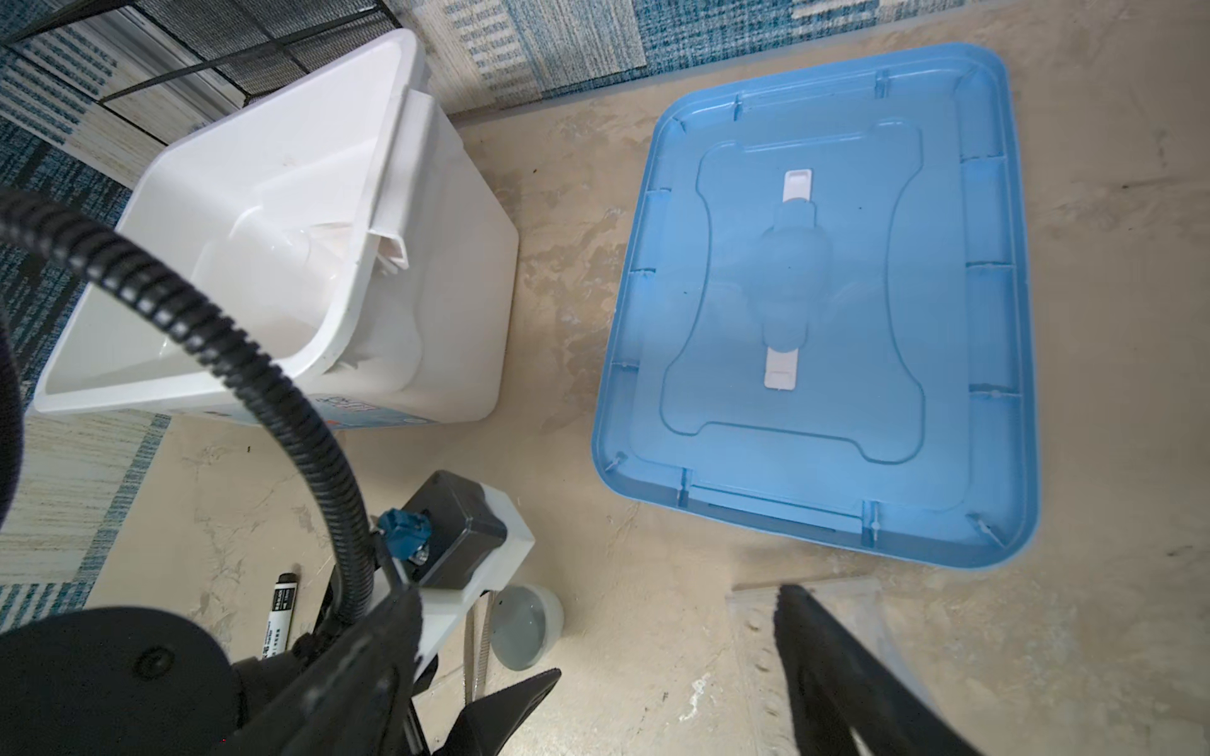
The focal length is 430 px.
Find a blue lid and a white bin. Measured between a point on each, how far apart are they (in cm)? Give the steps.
Blue lid: pixel (817, 400), depth ≈ 27.1 cm
White bin: pixel (325, 211), depth ≈ 42.0 cm
Gap in the image plane ≈ 44.0 cm
Depth gap = 42.0 - 27.1 = 14.9 cm
Distance = √(gap in the image plane² + depth gap²) = √(44.0² + 14.9²) = 46.5 cm
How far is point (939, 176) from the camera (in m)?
0.287
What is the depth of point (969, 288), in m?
0.259
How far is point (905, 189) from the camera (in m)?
0.292
